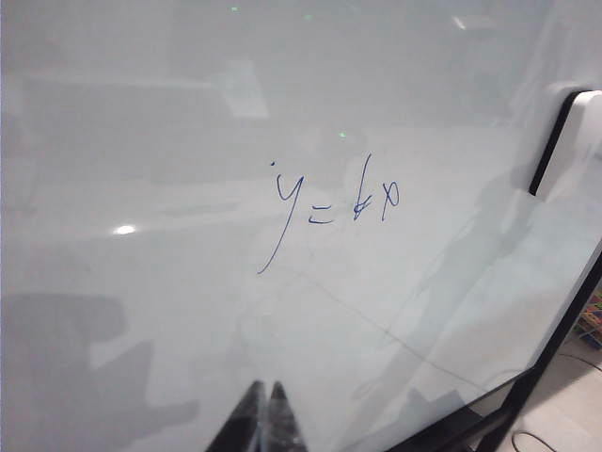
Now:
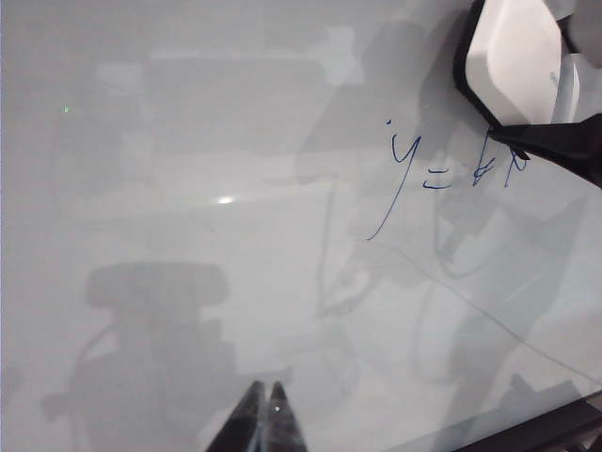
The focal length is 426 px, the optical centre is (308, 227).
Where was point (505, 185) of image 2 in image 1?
[382, 219]
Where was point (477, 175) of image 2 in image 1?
[357, 210]
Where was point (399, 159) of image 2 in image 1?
[284, 197]
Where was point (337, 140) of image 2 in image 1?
[225, 180]
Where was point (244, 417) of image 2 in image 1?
on the gripper
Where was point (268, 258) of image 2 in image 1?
[161, 291]
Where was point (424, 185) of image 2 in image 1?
[310, 220]
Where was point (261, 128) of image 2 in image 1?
[149, 169]
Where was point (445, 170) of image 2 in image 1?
[328, 207]
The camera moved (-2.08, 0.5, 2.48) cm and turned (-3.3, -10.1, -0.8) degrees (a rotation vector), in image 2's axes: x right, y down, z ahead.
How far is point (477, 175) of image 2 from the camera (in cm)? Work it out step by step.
Same point in image 1: (357, 210)
Lens distortion: small
Corrected for the turn = (357, 210) rotated by (3.3, 10.1, 0.8) degrees = (436, 185)
Disparity in x = 436 − 477 = -41 px
Pixels from centre = 436 − 308 = 128 px
Depth = (focal length × move right − pixels from centre × move ahead) / disparity = (426 × (-2.08) − 128 × 2.48) / (-41) = (-886.08 − 317.44) / (-41) = -1203.52 / (-41) = 29.4 cm
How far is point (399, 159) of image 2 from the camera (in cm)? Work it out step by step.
Same point in image 1: (284, 197)
Lens distortion: small
Corrected for the turn = (284, 197) rotated by (3.3, 10.1, 0.8) degrees = (360, 172)
Disparity in x = 360 − 399 = -39 px
Pixels from centre = 360 − 308 = 52 px
Depth = (focal length × move right − pixels from centre × move ahead) / disparity = (426 × (-2.08) − 52 × 2.48) / (-39) = (-886.08 − 128.96) / (-39) = -1015.04 / (-39) = 26.0 cm
